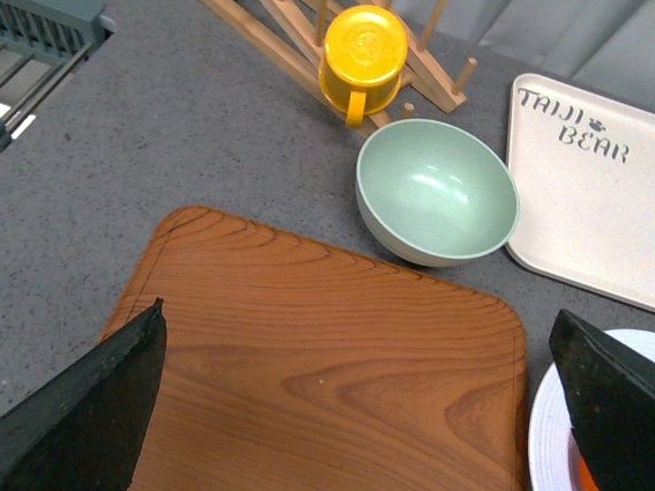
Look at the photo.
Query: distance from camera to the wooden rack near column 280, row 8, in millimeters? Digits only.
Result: 432
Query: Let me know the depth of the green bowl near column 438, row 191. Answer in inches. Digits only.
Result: 16.7
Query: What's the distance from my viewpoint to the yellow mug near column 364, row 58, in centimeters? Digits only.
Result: 36.2
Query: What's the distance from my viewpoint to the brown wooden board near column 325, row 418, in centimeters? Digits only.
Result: 30.8
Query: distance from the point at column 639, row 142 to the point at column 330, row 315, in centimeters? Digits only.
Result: 44.9
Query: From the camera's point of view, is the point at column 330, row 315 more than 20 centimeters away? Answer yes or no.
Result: yes
